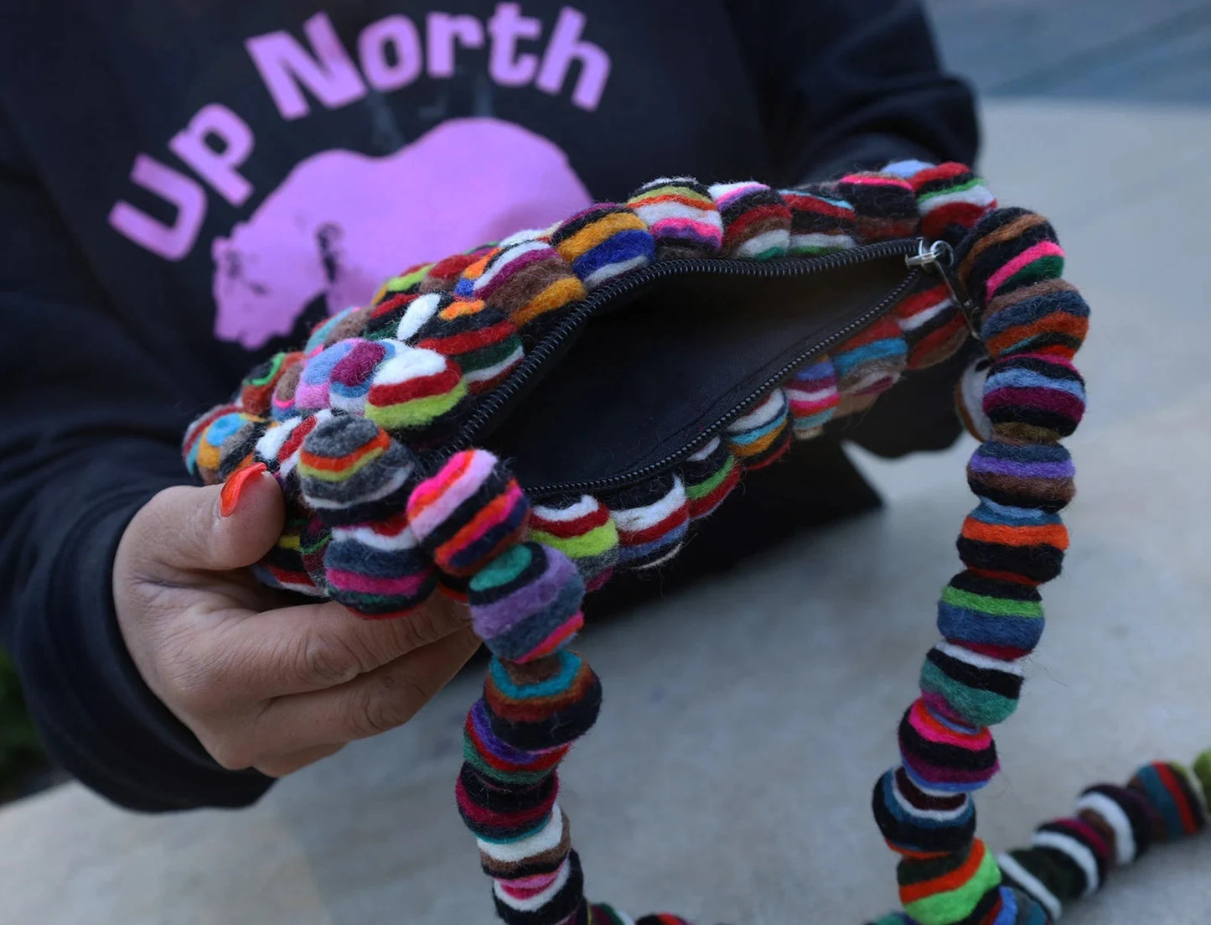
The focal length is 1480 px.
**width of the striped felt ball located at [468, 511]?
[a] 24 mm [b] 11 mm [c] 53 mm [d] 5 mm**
a

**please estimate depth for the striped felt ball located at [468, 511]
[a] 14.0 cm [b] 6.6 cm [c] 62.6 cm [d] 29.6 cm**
d

